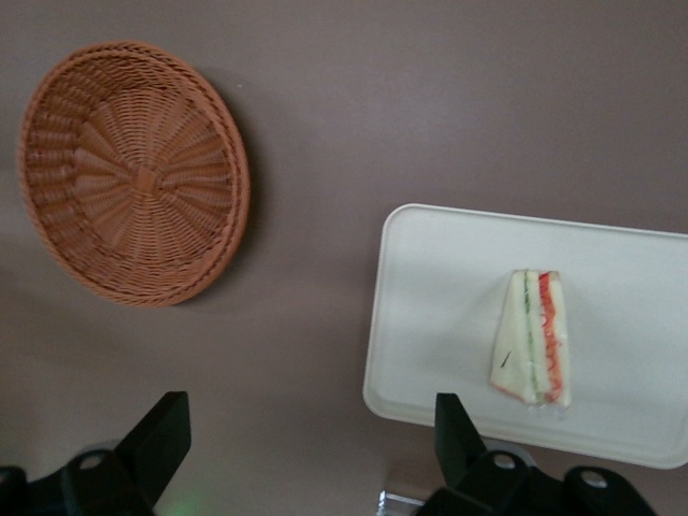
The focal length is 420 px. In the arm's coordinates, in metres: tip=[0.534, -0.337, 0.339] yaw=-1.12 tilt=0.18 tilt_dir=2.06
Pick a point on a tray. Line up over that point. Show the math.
Tray: pixel (447, 258)
Spot straight below the gripper: (386, 259)
Error right in the image ~ 0.070 m
Error up in the image ~ 0.002 m
Image right, in the arm's axes = (cos(yaw), sin(yaw)) = (cos(-1.12), sin(-1.12)) = (0.436, -0.900)
Image up, in the arm's axes = (-sin(yaw), cos(yaw)) = (0.900, 0.436)
Move = error right * image right + error up * image up = 0.070 * (0.436, -0.900) + 0.002 * (0.900, 0.436) = (0.032, -0.062) m
Target = tip + move = (0.534, -0.337) + (0.032, -0.062) = (0.566, -0.399) m
Length of the move = sqrt(0.032**2 + (-0.062)**2) = 0.070 m
Already lined up (within 0.02 m)? 0.070 >= 0.02, so no
